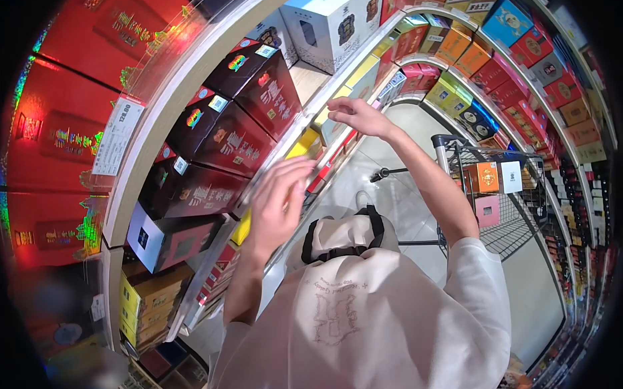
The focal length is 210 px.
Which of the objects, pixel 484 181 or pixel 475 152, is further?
pixel 475 152

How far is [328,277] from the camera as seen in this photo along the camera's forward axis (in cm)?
34.7

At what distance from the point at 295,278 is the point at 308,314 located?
116mm

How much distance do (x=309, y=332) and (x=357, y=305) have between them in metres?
0.08

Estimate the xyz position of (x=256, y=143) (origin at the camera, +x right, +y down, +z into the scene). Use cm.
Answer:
(-14.8, -13.8, 52.8)

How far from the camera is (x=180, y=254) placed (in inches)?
16.15

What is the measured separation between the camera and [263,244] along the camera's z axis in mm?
307

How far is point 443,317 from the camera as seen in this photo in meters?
0.18

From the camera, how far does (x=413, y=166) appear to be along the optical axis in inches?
13.34

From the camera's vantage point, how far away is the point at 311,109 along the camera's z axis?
0.57 m

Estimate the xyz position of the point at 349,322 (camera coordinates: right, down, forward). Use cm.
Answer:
(5.2, 17.4, 23.7)

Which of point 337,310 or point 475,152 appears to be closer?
point 337,310

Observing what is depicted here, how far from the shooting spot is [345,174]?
1.40 meters

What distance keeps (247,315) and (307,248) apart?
22.6 centimetres

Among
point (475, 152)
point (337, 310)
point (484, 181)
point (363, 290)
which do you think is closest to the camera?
point (337, 310)

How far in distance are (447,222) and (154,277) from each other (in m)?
0.75

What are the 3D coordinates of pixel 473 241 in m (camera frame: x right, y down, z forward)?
(0.270, 0.078, 0.258)

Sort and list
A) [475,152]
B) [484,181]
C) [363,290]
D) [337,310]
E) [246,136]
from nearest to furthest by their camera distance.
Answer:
[337,310], [363,290], [246,136], [484,181], [475,152]

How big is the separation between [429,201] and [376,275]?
0.554 feet

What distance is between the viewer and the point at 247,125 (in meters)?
0.50

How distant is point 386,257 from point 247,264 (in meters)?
0.25

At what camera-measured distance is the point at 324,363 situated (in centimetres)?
17.7

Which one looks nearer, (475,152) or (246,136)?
(246,136)
